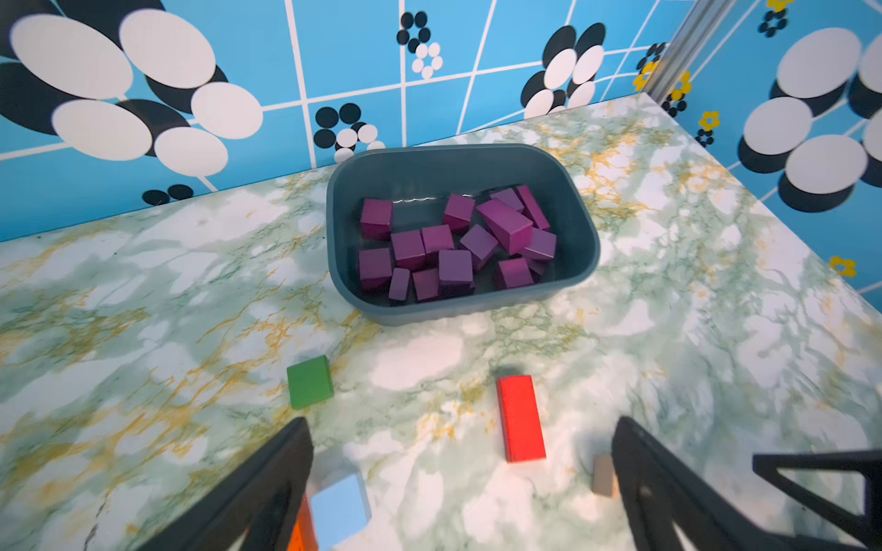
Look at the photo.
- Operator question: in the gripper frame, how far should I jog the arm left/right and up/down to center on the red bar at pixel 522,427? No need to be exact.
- Right 54 millimetres, down 143 millimetres.
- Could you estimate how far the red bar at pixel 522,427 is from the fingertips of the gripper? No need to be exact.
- Approx. 186 millimetres.
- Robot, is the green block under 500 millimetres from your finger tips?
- Yes.
